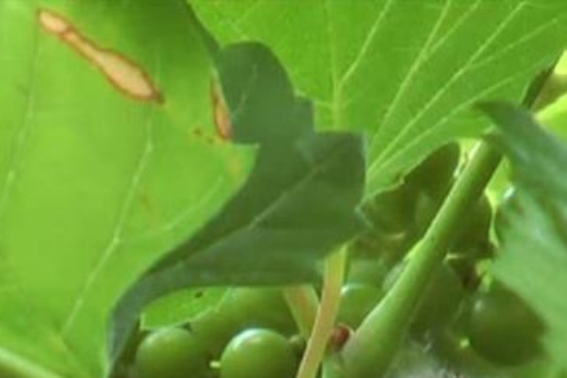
> the depth at the green grape located at (257,372)?
about 525 mm
> From this vantage point, how far off is the green leaf located at (270,195)?
about 437 mm
> what depth is the cluster of green grape located at (274,346) at
about 529 mm
